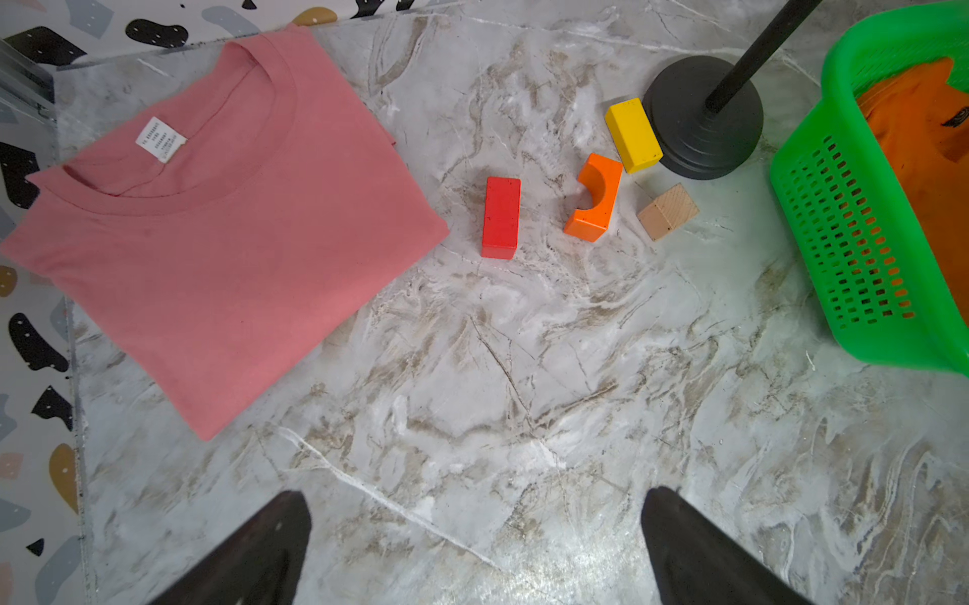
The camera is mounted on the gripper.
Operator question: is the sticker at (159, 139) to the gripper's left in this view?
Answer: yep
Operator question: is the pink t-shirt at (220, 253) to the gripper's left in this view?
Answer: yep
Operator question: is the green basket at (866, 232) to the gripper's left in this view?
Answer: nope
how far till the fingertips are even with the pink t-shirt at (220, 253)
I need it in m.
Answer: About 0.219 meters.
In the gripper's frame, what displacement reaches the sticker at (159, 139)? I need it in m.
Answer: Left 0.280 meters, up 0.081 meters and forward 0.266 meters.
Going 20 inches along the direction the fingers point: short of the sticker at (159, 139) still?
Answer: nope
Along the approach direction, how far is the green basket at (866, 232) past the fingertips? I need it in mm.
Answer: Approximately 185 millimeters.
